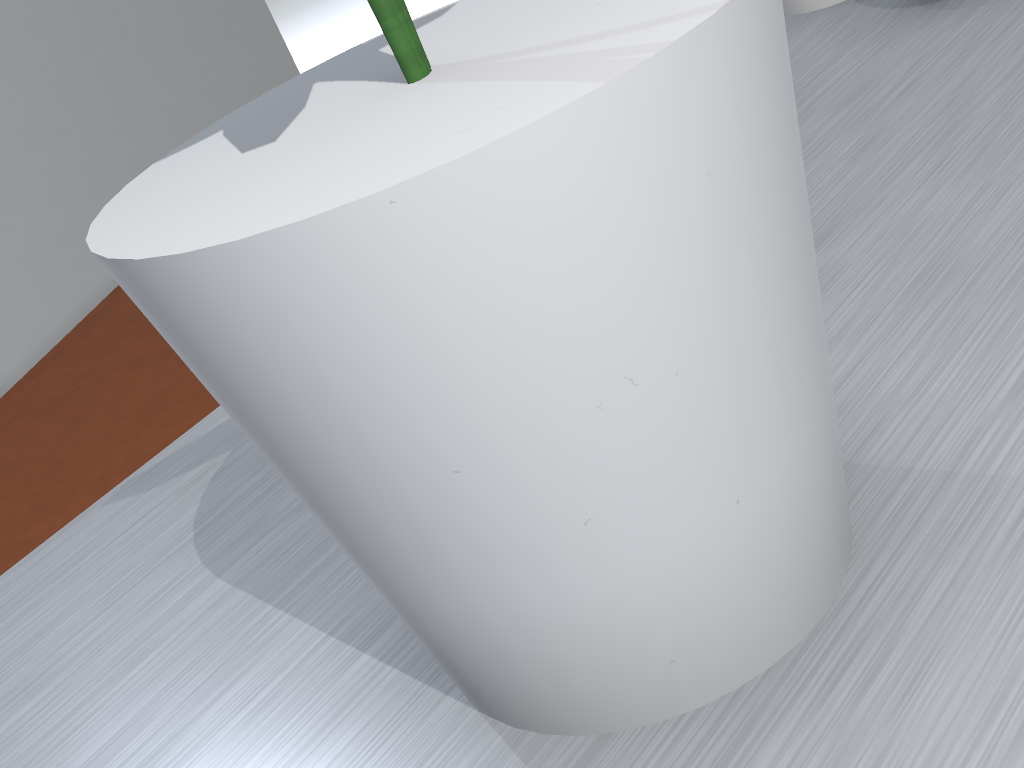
<question>Which is closer: the spot at 285,334, the spot at 818,217?</question>
<answer>the spot at 285,334</answer>
<question>How far is the spot at 700,665 to the spot at 818,217? Roughly is fine.</question>
<answer>9in</answer>
<question>Need to know the nearer one: the spot at 928,498 or the spot at 579,495.</question>
<answer>the spot at 579,495</answer>
